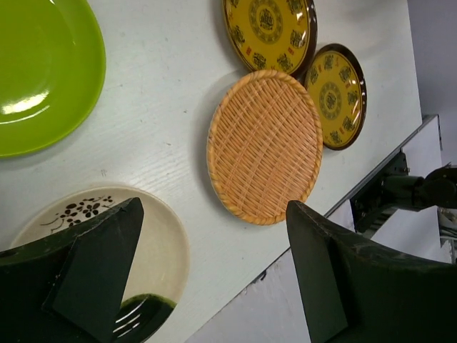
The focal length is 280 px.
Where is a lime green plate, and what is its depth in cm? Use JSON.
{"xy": [53, 66], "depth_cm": 21.1}
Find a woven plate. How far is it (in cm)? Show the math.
Pixel: (265, 146)
Opposite edges: (264, 70), (264, 224)
Size in pixels = 224 - 70 = 154 px
Real size ≈ 17.3 cm
Depth = focal length × real size / size in pixels = 280 × 17.3 / 154 = 31.5 cm
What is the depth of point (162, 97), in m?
0.268
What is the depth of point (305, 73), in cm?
36.7
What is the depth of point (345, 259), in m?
0.076
